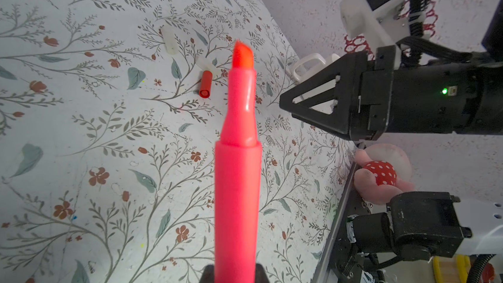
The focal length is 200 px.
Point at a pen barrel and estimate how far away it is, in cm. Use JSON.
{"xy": [237, 161], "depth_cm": 5.9}
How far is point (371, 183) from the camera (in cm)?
43.3
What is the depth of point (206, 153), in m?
0.265
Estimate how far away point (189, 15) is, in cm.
33.9
